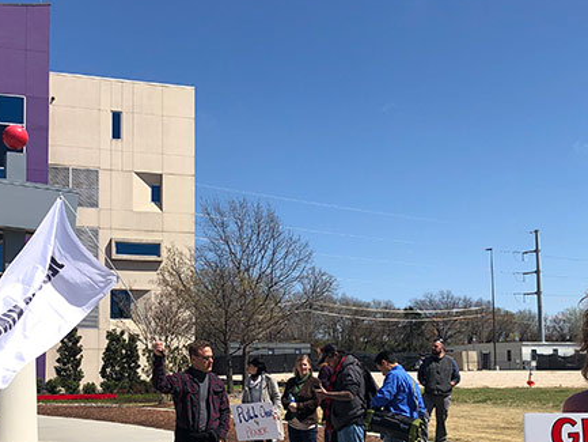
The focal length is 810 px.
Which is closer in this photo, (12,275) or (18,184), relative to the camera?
(12,275)

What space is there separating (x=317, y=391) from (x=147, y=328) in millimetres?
27355

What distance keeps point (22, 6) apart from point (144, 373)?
18.1 meters

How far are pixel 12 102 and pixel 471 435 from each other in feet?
86.5

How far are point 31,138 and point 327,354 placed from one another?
29792 mm

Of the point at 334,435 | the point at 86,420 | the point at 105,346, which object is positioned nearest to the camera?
the point at 334,435

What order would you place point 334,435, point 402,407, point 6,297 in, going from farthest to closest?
point 334,435 → point 402,407 → point 6,297

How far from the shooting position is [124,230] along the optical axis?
41.3m

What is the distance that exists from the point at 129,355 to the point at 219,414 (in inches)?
1276

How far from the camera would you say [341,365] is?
9.32 m

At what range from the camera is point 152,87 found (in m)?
42.9

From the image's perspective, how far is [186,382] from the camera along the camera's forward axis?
7058mm

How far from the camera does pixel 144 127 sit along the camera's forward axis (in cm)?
4269

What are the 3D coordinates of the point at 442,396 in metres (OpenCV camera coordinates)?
(2.66, 3.16, 14.63)

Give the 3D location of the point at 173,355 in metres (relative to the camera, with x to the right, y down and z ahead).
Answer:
(-5.38, 5.97, 35.47)

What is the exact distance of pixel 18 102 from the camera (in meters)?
36.3

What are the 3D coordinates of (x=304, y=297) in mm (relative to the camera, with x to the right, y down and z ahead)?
(492, 3553, 37709)

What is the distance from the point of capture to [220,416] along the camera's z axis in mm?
7053

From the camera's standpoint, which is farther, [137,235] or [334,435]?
[137,235]

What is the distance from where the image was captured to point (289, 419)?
34.6ft

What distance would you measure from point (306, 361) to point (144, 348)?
27440mm

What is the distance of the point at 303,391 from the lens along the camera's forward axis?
1050 centimetres

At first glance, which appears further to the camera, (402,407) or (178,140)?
(178,140)
